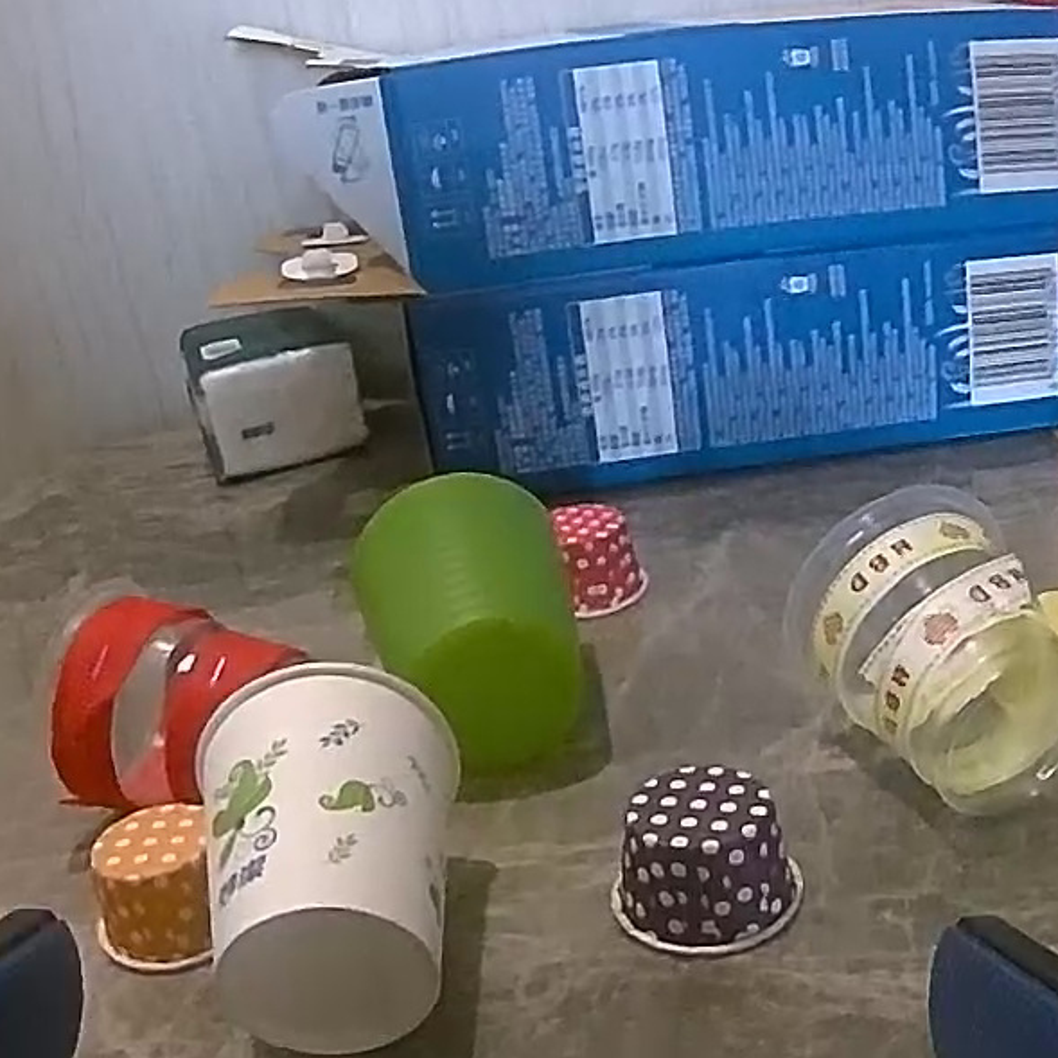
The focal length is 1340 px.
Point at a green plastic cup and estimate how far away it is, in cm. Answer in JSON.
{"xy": [458, 564], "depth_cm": 41.2}
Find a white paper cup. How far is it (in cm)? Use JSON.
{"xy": [329, 767], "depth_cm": 31.3}
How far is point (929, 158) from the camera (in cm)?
55.1
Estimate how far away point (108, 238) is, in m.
0.80
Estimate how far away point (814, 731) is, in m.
0.40
